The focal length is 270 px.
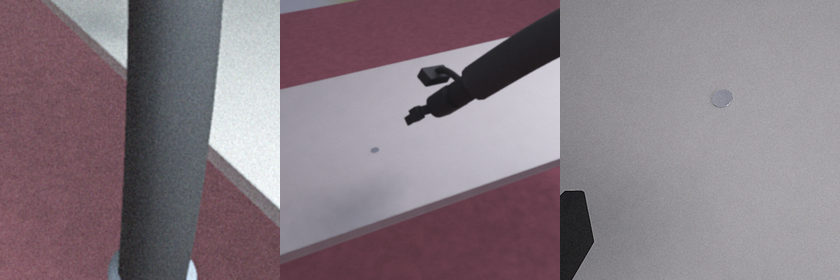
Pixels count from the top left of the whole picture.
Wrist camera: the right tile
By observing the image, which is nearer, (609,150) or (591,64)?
(609,150)

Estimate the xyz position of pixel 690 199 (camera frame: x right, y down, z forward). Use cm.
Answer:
(-0.9, 5.5, 25.6)

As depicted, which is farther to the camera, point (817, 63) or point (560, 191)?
point (560, 191)

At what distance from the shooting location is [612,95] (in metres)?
0.345

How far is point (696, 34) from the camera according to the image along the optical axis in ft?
1.131

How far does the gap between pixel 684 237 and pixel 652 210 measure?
4.1 cm

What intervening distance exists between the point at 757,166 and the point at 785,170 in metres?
0.025

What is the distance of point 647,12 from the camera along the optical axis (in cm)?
39.4

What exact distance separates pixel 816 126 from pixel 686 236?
0.508ft

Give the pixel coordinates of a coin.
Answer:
(722, 98)

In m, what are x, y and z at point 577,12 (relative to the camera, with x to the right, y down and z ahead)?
(-0.195, -0.204, 0.447)

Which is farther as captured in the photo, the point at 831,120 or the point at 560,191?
the point at 560,191

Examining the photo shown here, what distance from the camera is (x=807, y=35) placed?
0.293 metres

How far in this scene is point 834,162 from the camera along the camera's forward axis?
22.9cm

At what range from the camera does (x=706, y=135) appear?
0.280 m

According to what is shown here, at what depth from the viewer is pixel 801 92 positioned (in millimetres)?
266

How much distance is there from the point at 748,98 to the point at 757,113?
22mm

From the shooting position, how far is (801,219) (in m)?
0.219
